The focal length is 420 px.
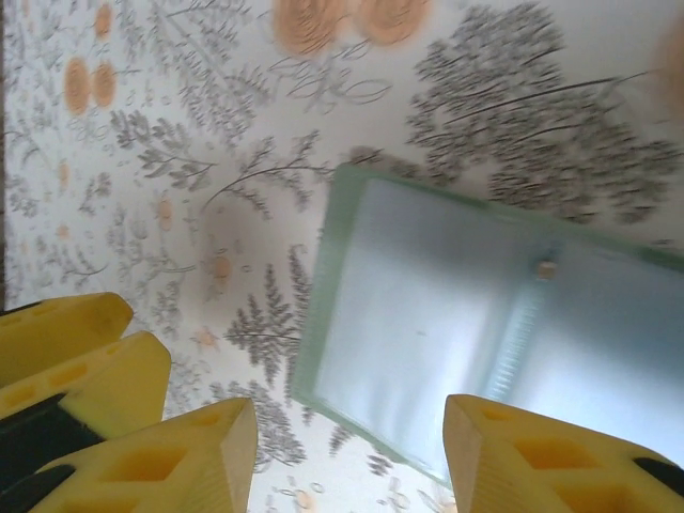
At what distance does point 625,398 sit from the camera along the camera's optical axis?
119 mm

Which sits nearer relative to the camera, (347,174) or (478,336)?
(478,336)

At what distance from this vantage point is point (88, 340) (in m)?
0.179

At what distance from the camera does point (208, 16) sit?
207 millimetres

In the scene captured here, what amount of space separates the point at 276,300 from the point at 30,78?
1.033 ft

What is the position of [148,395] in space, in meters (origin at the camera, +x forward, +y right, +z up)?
(0.131, -0.062, -0.044)

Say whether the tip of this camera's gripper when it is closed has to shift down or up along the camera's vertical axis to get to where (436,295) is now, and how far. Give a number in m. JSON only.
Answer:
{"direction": "up", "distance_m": 0.021}

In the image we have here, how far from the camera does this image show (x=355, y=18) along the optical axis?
6.25 inches

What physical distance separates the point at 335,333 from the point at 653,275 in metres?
0.114

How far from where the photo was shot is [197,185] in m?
0.225

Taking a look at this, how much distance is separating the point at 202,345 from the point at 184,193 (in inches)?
3.38

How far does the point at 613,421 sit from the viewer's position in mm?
121

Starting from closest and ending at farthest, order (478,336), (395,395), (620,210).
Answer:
(620,210) < (478,336) < (395,395)

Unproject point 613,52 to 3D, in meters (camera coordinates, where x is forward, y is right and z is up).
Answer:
(0.113, 0.074, 0.056)

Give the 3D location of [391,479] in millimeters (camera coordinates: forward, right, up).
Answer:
(169, 19, -91)

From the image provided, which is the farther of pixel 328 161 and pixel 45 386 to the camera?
pixel 328 161

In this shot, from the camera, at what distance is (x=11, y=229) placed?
0.400m

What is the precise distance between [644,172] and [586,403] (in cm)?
6.9

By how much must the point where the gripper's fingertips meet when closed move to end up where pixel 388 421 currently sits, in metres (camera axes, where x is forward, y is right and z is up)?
(0.074, 0.016, -0.031)

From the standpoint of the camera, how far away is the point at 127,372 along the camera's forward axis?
0.127 metres

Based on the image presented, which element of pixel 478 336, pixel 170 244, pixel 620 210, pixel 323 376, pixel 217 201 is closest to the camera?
pixel 620 210

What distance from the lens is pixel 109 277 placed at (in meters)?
0.293

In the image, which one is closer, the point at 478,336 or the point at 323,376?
the point at 478,336

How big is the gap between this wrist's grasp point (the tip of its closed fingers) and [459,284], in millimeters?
69

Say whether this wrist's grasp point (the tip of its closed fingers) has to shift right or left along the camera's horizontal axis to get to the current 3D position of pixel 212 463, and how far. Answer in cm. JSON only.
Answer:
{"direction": "left", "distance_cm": 2.2}

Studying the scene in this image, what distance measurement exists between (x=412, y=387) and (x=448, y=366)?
0.72 inches

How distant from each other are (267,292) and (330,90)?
96mm
